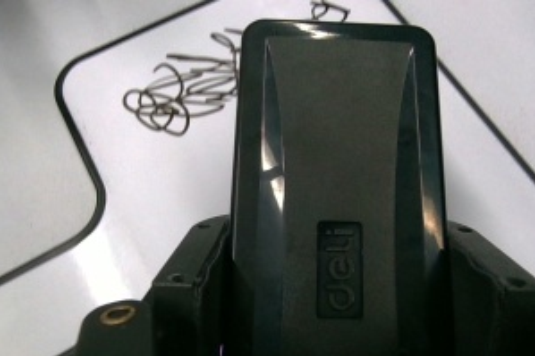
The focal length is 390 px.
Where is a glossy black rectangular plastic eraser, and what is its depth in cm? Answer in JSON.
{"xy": [339, 340], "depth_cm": 7.3}
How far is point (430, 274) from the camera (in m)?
0.075
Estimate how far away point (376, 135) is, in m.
0.079
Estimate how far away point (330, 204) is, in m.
0.077
